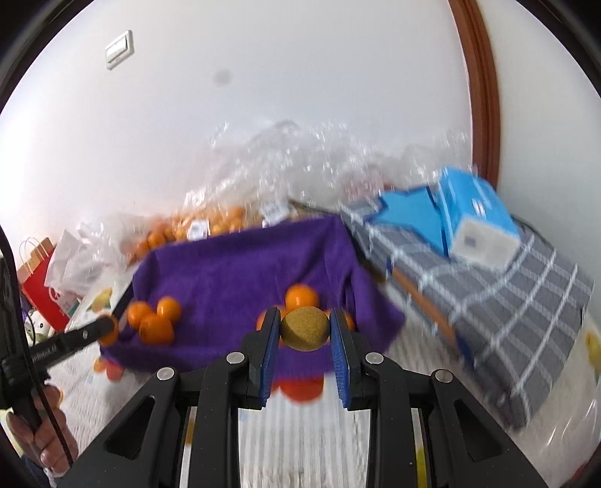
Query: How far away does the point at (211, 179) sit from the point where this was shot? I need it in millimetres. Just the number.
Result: 437
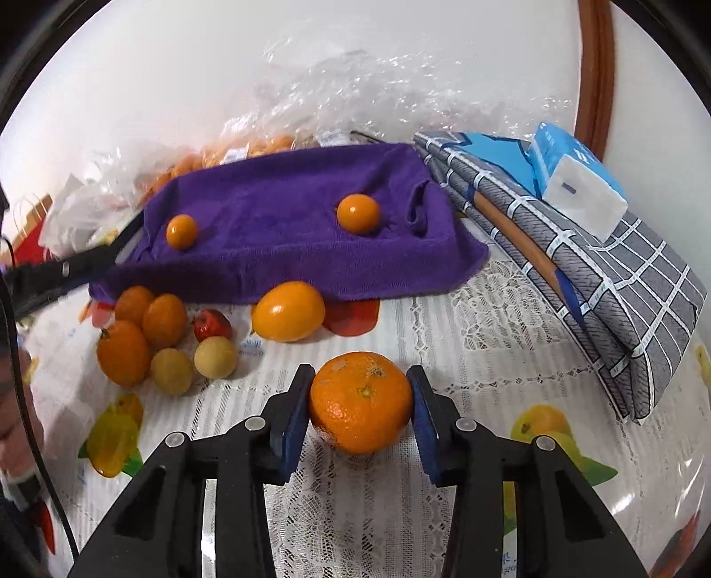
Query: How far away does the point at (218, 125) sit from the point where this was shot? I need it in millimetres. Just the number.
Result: 379
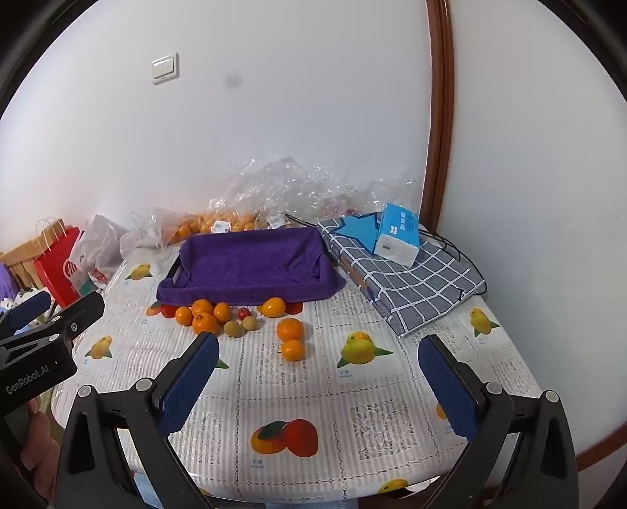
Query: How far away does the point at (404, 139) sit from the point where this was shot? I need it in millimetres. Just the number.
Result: 626
